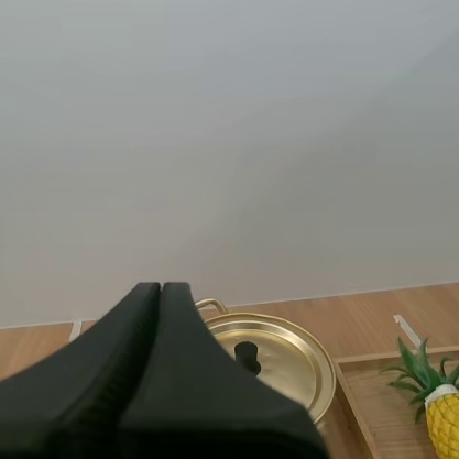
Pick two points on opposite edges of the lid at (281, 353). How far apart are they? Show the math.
Physical size ≈ 16.9 cm
Endpoints: (211, 299), (333, 393)
Size in the image = √((333 − 211)² + (393 − 299)²) = 154 px
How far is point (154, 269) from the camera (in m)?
0.598
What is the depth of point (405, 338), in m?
0.546
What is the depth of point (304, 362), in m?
0.429
